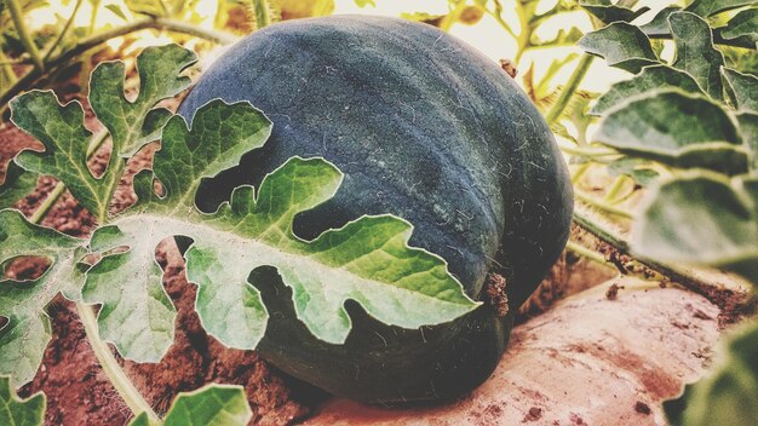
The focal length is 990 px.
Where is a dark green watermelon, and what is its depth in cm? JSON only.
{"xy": [405, 168], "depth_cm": 53.2}
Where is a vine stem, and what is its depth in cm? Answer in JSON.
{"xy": [638, 258], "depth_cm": 69.5}
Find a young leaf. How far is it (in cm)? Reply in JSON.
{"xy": [254, 246], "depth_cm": 51.5}
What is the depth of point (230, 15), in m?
0.895
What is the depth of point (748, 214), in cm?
36.3
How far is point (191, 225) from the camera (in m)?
0.545
